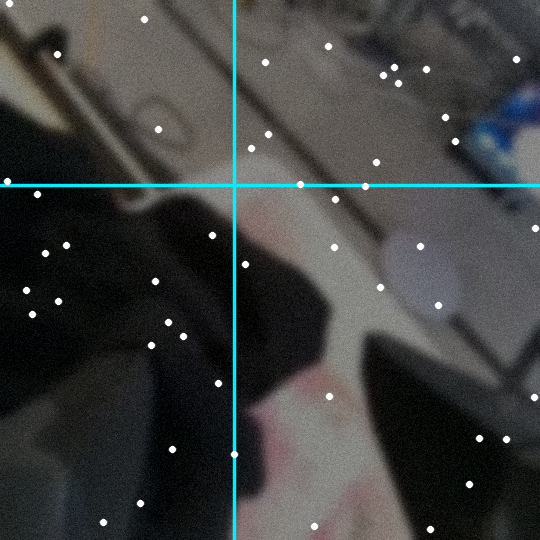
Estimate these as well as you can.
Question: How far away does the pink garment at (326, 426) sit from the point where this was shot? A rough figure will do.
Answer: 39 cm

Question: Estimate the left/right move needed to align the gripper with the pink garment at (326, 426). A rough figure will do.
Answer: 8 cm to the right

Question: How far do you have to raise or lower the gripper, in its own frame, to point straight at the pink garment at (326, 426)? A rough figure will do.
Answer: 20 cm down

